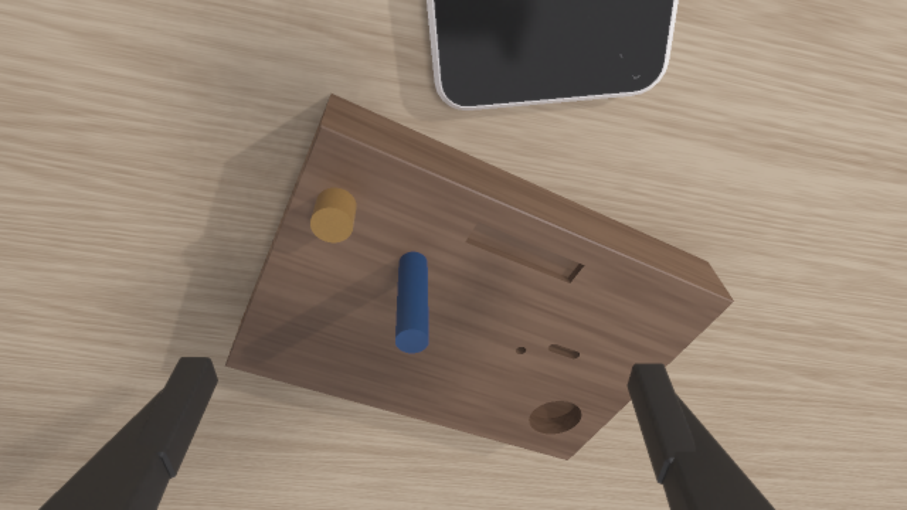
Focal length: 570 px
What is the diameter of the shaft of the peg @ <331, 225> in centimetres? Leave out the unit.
1.2

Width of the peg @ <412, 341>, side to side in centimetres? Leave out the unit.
1.0

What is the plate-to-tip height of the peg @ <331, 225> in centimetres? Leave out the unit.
1.1

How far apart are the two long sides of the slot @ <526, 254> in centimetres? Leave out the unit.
0.9

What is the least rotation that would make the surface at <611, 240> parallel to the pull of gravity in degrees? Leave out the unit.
0

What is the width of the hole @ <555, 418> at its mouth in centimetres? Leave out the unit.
2.3

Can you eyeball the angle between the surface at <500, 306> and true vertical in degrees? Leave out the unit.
90

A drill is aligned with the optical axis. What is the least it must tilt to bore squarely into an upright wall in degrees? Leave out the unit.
53

